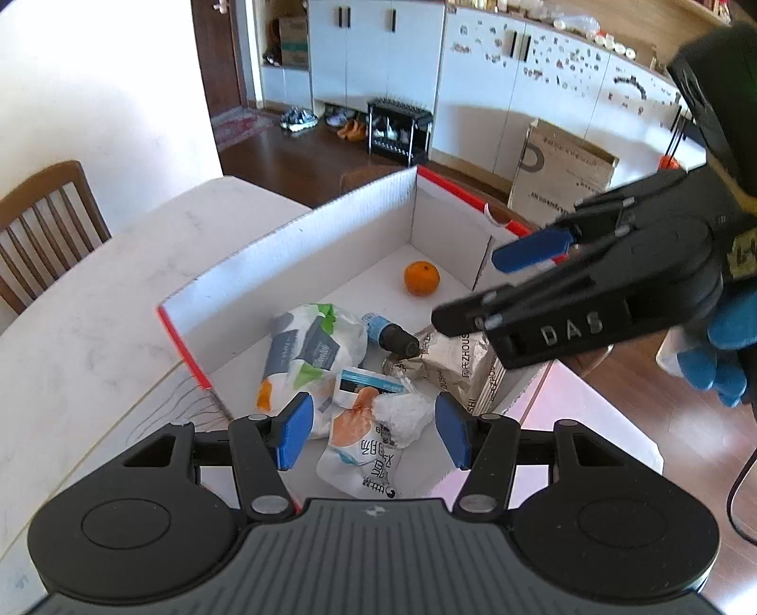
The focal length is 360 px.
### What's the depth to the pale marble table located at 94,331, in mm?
About 327 mm

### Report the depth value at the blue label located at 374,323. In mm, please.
About 311 mm

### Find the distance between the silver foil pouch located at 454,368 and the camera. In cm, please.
About 27.8 cm

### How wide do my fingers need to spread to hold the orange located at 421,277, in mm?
About 39 mm

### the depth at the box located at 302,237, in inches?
About 11.5 in

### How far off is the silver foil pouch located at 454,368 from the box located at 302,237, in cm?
About 16.6 cm

